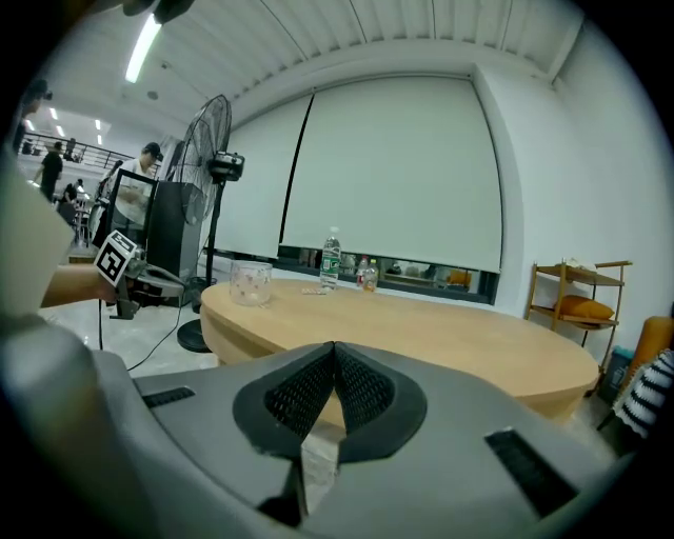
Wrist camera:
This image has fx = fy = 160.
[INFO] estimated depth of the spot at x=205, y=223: 5ft
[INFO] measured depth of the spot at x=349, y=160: 4ft
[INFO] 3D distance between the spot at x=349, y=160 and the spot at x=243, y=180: 4ft
